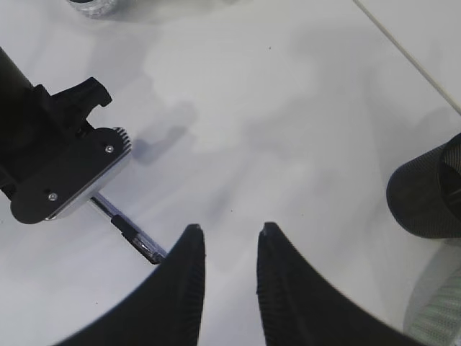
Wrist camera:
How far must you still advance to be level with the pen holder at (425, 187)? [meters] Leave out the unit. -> 0.145
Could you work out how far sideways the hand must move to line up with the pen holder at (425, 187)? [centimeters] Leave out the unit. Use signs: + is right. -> +15.9
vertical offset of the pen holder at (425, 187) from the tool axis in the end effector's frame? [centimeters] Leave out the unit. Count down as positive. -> +6.4
